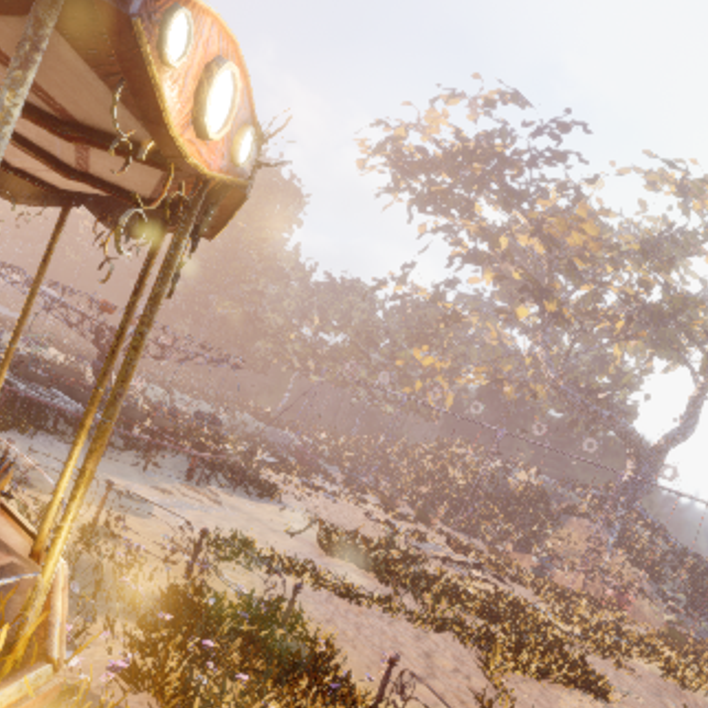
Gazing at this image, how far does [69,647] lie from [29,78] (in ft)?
24.9

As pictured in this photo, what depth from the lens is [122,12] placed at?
2.63 meters

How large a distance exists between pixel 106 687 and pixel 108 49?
656cm

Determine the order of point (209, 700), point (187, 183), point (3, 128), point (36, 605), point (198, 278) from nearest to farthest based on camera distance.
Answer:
1. point (3, 128)
2. point (36, 605)
3. point (187, 183)
4. point (209, 700)
5. point (198, 278)

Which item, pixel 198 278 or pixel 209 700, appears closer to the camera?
pixel 209 700

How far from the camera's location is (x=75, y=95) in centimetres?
379

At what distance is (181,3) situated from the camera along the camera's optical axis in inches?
116

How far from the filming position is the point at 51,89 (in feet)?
12.4

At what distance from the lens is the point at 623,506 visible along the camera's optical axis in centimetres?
4817

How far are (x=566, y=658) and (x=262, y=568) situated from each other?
7.04 metres

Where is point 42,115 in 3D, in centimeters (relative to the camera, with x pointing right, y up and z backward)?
(-200, 153, -426)

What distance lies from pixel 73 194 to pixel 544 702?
1217 cm

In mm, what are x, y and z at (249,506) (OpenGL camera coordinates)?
(-3285, -4648, -21017)

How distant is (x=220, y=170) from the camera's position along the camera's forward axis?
12.9ft

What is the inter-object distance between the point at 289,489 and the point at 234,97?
24.5 meters

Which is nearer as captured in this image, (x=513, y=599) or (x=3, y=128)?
(x=3, y=128)

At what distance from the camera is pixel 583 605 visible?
30.4 metres

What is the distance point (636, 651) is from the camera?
22286 mm

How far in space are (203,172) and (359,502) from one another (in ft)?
108

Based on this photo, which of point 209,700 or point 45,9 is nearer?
point 45,9

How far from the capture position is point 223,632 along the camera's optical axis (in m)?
9.11

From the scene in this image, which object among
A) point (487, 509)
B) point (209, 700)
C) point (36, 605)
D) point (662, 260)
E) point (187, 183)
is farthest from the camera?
point (487, 509)

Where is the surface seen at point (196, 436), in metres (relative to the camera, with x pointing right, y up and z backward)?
(-5.82, -3.00, -24.87)
